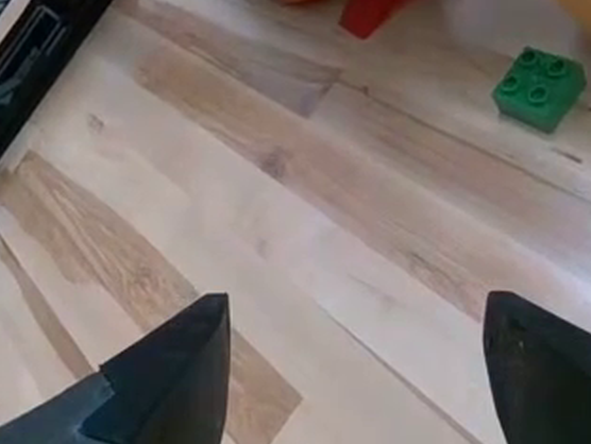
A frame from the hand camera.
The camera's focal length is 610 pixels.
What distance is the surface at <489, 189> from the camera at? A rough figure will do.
roughly 32 centimeters
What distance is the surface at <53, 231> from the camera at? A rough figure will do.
roughly 51 centimeters
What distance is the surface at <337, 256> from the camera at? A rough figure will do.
roughly 35 centimeters
